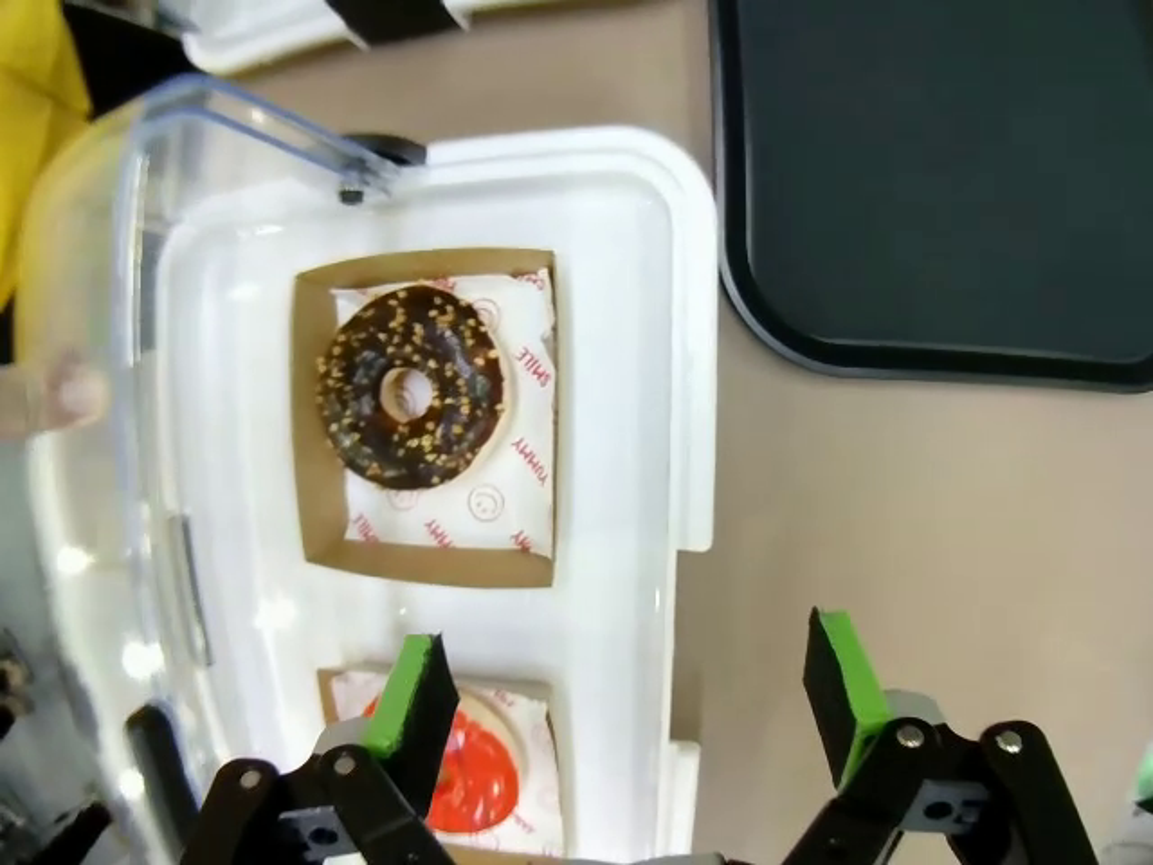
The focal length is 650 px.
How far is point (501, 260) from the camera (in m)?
0.274
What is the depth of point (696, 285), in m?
0.262
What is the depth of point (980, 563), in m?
0.268
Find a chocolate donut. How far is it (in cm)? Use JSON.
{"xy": [411, 386], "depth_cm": 29.1}
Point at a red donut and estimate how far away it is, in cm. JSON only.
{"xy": [472, 777], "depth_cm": 29.6}
